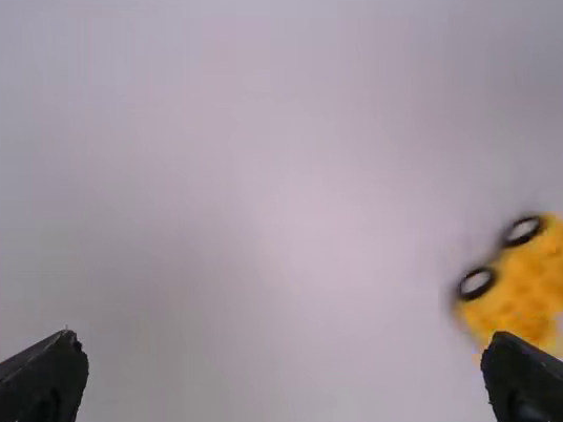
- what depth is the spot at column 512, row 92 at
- 28.8cm.
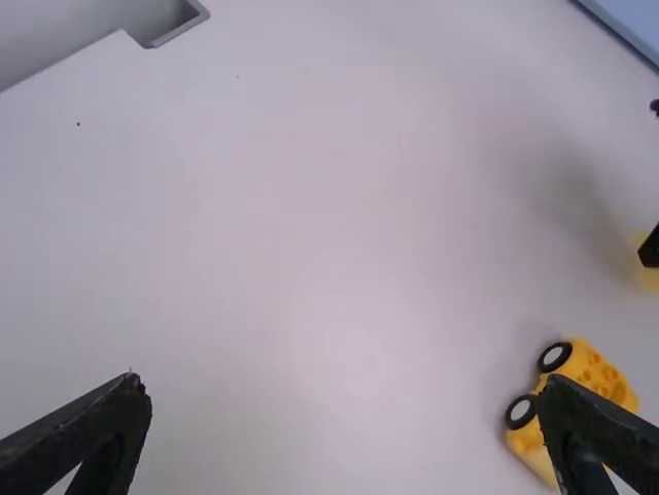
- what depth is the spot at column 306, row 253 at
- 28.9cm.
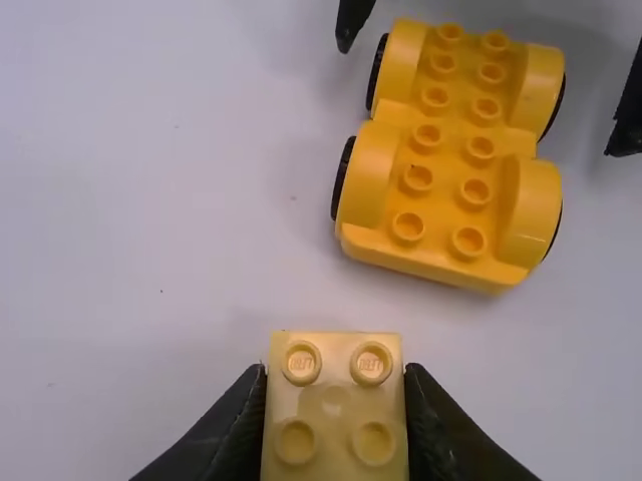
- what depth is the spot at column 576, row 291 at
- 12.3cm.
